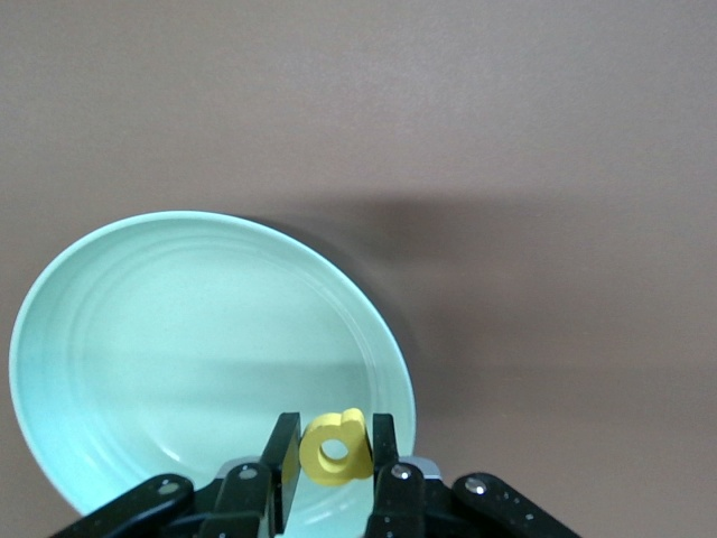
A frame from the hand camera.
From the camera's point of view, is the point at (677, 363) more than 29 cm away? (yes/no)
No.

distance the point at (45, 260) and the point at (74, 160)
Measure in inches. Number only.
2.2

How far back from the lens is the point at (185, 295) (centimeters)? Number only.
21.3

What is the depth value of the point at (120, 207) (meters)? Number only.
0.208

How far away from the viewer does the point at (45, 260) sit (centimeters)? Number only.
21.9

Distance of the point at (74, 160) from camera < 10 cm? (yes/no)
No.

